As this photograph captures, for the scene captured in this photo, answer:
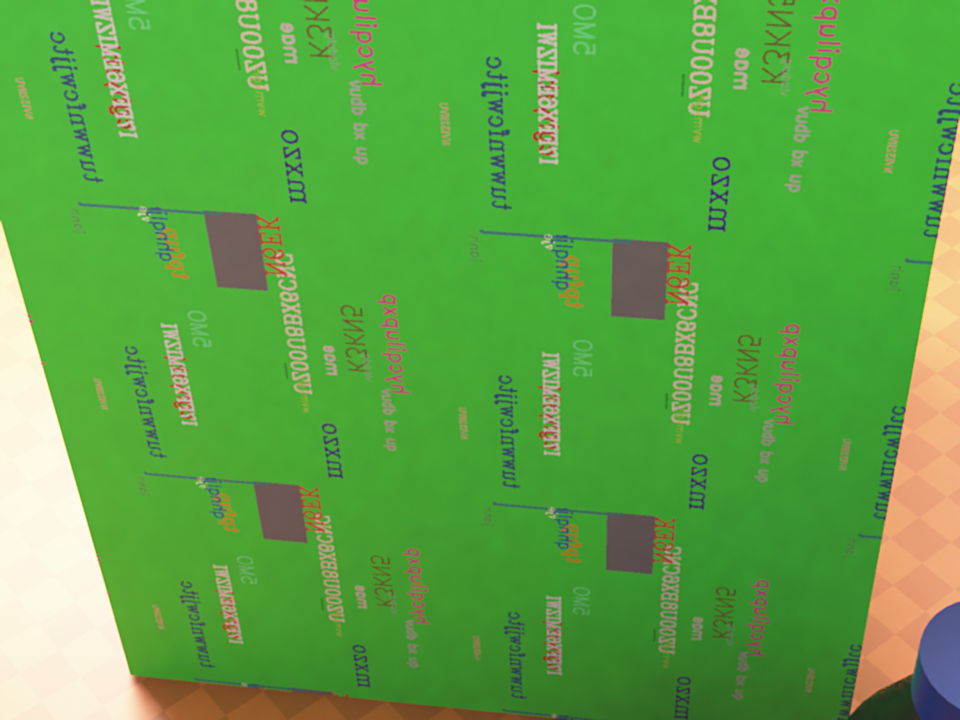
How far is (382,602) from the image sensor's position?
50.4 cm

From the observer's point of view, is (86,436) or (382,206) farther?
(86,436)

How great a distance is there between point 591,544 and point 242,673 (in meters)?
0.12

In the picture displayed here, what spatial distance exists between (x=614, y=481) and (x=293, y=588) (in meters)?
0.10

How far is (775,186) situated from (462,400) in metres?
0.10

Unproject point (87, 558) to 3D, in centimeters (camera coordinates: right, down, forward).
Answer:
(-12.2, 6.2, 58.0)

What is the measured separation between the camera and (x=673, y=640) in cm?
49.8

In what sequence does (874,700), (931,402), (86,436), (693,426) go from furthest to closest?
(931,402) → (86,436) → (693,426) → (874,700)

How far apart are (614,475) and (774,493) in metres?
0.04

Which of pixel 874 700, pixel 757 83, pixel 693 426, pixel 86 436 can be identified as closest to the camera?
pixel 757 83

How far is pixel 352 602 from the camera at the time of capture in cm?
50.6

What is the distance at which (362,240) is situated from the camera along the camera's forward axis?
411mm

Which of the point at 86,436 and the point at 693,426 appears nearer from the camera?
the point at 693,426

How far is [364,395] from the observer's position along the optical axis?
0.45 meters

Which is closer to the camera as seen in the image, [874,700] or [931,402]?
[874,700]

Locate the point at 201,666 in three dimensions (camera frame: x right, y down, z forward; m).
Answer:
(-0.081, 0.089, 0.539)

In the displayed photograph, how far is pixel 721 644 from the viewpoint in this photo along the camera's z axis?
0.50 meters

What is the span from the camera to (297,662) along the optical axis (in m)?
0.53

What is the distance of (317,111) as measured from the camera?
1.271ft

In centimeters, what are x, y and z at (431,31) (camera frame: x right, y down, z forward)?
(-1.0, -6.5, 36.9)

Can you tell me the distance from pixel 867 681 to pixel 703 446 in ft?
0.44

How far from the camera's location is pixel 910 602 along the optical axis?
557mm

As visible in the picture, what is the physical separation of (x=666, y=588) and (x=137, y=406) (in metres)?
0.14
